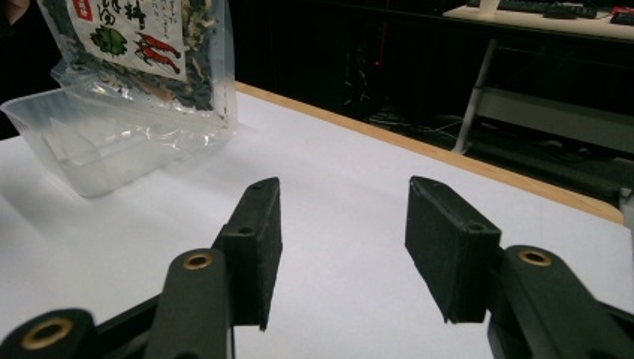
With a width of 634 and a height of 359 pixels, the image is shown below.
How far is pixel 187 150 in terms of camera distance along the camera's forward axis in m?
0.47

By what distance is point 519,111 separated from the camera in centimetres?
156.7

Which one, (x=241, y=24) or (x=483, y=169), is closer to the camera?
(x=483, y=169)

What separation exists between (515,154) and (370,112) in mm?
898

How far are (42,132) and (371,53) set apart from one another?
1860 millimetres

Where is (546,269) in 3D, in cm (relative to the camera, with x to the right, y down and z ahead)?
(4.4, 1.7, 6.1)

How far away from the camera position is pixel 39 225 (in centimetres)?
35.0

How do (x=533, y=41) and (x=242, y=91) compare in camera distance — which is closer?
(x=242, y=91)

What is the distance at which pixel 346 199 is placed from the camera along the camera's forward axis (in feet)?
1.33

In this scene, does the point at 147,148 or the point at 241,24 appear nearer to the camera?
the point at 147,148

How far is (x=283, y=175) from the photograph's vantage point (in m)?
0.44

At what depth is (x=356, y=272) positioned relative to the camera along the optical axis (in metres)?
0.31

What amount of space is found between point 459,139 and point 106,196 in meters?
1.71

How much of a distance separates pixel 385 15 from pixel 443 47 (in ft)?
2.69

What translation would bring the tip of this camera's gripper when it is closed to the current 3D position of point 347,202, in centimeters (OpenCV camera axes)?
(2.9, 2.2, 28.7)

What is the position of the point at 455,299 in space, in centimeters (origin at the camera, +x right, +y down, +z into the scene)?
(3.2, 2.8, 7.5)

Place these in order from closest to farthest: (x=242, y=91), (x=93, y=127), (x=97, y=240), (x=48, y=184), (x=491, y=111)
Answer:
1. (x=97, y=240)
2. (x=48, y=184)
3. (x=93, y=127)
4. (x=242, y=91)
5. (x=491, y=111)

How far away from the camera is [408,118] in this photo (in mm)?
2068

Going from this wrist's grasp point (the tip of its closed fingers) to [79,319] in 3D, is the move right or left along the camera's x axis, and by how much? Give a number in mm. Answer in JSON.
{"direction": "left", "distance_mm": 48}

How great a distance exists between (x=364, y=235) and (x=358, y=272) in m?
0.05

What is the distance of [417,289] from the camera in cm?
30.0

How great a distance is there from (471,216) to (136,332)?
75 mm

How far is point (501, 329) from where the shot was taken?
66mm

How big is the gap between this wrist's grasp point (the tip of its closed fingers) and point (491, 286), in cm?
5.4

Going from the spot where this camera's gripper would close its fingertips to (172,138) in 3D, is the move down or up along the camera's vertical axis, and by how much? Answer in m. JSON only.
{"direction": "up", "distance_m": 0.062}

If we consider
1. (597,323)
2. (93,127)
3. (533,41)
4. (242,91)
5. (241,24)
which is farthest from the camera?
(241,24)

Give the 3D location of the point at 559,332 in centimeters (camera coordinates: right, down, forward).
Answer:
(3.6, 2.2, 4.7)
